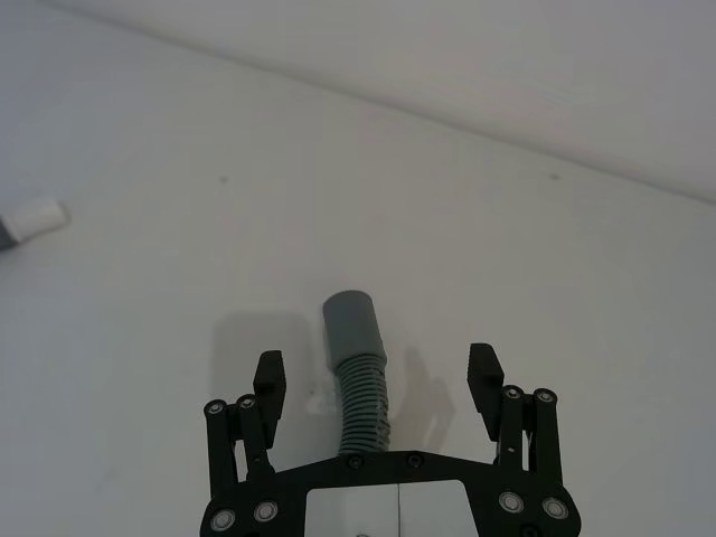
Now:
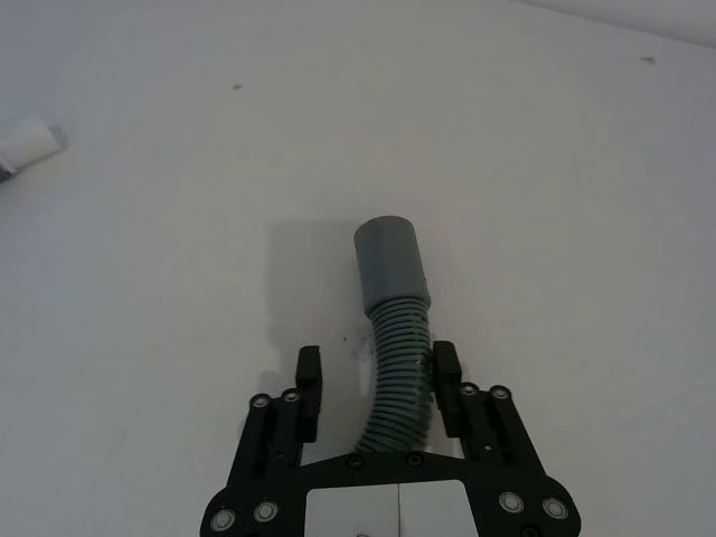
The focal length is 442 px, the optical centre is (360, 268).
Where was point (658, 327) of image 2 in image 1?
[568, 384]
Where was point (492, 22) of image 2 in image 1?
[433, 141]
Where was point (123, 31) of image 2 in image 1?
[127, 129]
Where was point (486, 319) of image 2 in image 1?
[430, 376]
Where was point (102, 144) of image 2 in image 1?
[102, 221]
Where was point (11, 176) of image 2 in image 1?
[17, 244]
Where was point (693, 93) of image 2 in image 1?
[585, 202]
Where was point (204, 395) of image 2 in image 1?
[184, 442]
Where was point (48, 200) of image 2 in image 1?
[49, 267]
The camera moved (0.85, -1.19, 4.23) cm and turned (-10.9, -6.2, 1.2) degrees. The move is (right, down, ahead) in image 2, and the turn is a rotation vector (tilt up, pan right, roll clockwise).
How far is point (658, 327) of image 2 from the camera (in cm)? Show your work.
In image 1: (568, 384)
Lens distortion: small
Corrected for the turn = (568, 384) rotated by (10.9, 6.2, -1.2) degrees = (624, 297)
Parallax in x = 624 − 658 = -34 px
Pixels from centre = 624 − 360 = 264 px
Depth = (focal length × move right − pixels from centre × move ahead) ÷ parallax = (442 × 0.85 − 264 × 4.23) ÷ (-34) = (375.7 − 1116.72) ÷ (-34) = -741.02 ÷ (-34) = 21.8 cm
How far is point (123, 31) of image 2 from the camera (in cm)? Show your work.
In image 1: (127, 129)
Lens distortion: small
Corrected for the turn = (127, 129) rotated by (10.9, 6.2, -1.2) degrees = (166, 44)
Parallax in x = 166 − 123 = 43 px
Pixels from centre = 166 − 360 = -194 px
Depth = (focal length × move right − pixels from centre × move ahead) ÷ parallax = (442 × 0.85 − (-194) × 4.23) ÷ 43 = (375.7 − (-820.62)) ÷ 43 = 1196.32 ÷ 43 = 27.8 cm
